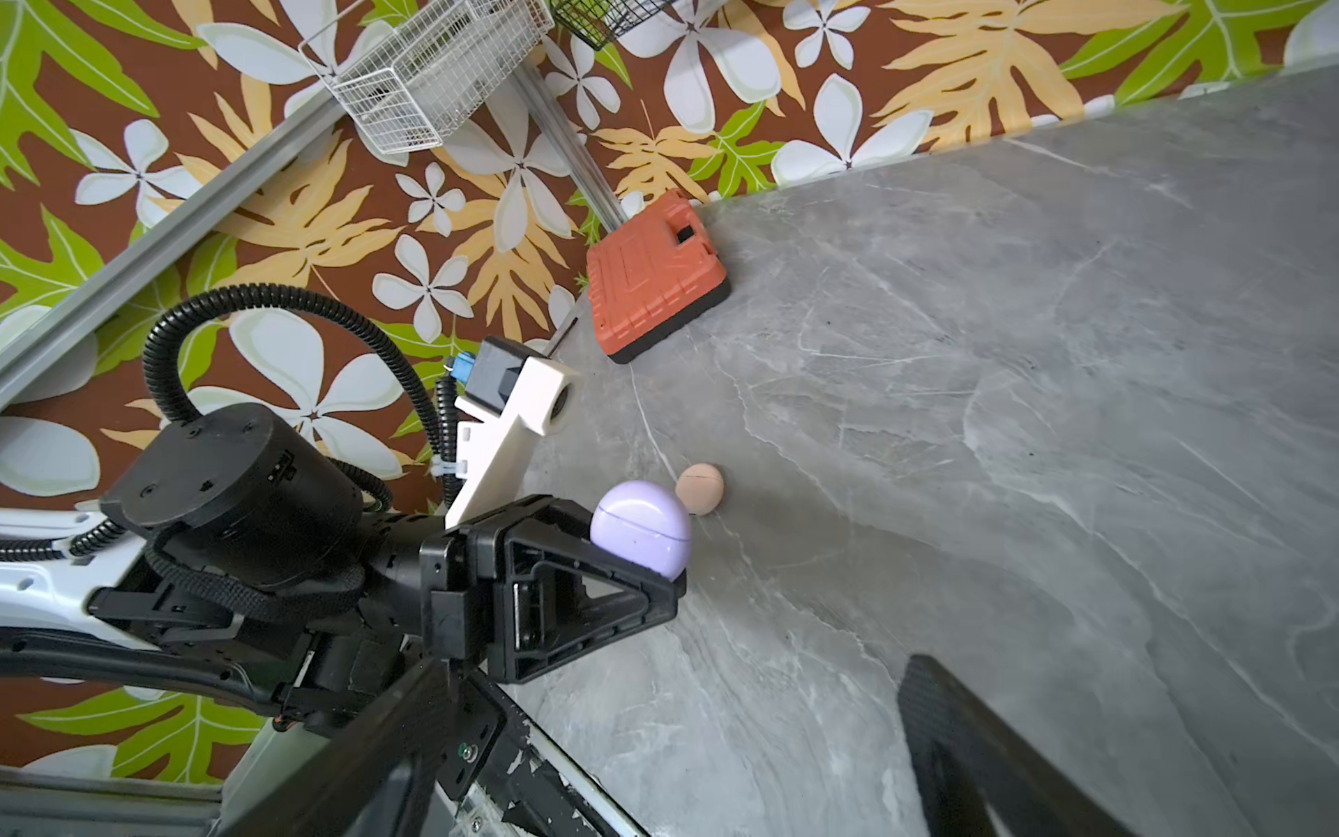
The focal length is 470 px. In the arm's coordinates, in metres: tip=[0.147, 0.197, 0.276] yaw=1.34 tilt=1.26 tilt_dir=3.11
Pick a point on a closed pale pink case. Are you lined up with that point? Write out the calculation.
Closed pale pink case: pixel (701, 490)
Where the gripper would land if lowered vertically: (912, 812)
Offset right in the image: about -0.112 m
Offset up in the image: about 0.225 m
Image right, in the arm's axes = (cos(yaw), sin(yaw)) = (cos(1.34), sin(1.34)) = (0.229, 0.973)
Image up, in the arm's axes = (-sin(yaw), cos(yaw)) = (-0.973, 0.229)
Move = offset right * image right + offset up * image up = -0.112 * (0.229, 0.973) + 0.225 * (-0.973, 0.229) = (-0.245, -0.057) m
Goal = tip + move = (0.147, 0.197) + (-0.245, -0.057) = (-0.098, 0.140) m
Distance to move = sqrt((-0.245)^2 + (-0.057)^2) = 0.252 m
Lined up (within 0.02 m)? 0.252 >= 0.02, so no
